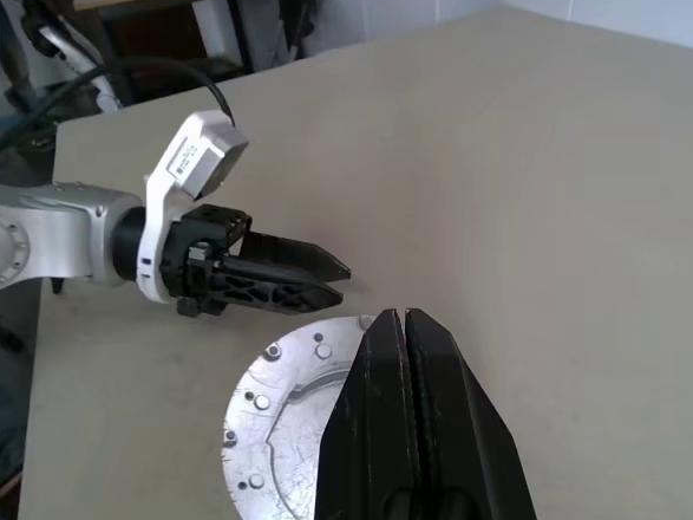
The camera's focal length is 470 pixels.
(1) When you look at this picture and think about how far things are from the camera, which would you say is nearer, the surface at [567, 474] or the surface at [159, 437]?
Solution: The surface at [567, 474]
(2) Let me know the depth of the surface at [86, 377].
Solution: Roughly 28.8 cm
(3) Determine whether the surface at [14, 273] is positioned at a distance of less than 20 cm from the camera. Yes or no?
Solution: No
